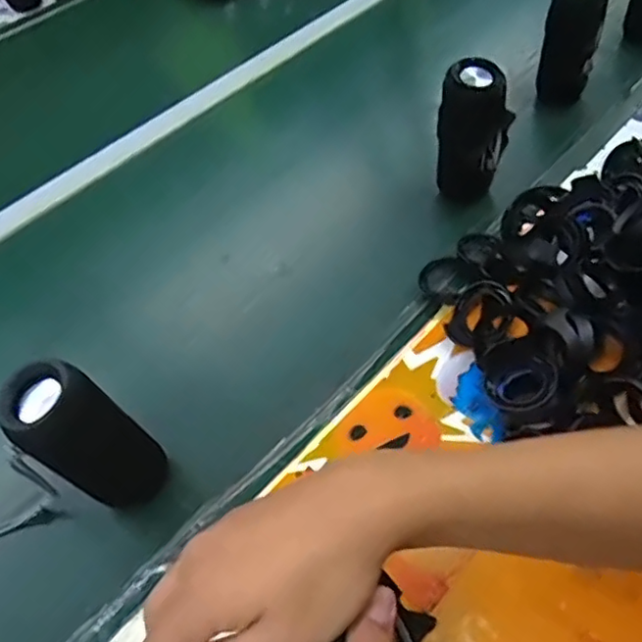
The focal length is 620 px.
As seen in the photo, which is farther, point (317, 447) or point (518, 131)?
point (518, 131)

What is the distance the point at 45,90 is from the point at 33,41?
0.287 ft

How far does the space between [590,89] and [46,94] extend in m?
1.025

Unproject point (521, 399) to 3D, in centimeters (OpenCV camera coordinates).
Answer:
(17.4, 6.8, 51.7)

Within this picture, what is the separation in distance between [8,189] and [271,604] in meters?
1.223

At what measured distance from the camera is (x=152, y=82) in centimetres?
135.9

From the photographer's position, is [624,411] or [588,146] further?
[588,146]

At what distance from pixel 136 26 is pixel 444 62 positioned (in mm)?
621

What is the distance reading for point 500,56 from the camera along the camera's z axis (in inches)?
40.77

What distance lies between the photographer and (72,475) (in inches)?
19.36

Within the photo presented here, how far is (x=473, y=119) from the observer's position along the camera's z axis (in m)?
0.652

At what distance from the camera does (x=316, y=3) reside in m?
1.506

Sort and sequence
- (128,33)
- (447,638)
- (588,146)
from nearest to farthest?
(447,638) → (588,146) → (128,33)

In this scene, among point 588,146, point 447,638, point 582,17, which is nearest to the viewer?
point 447,638

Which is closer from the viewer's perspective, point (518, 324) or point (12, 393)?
point (12, 393)

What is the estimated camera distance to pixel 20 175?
4.257ft

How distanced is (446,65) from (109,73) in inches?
27.05

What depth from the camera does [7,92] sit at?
1248 millimetres

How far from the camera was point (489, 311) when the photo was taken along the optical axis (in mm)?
575

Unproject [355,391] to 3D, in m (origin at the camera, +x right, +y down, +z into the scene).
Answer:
(0.034, 0.067, 0.573)

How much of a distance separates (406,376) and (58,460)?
0.297 metres

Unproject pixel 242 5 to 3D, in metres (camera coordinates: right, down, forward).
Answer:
(-0.146, -0.608, 1.236)

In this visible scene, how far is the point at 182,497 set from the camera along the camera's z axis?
0.548 m
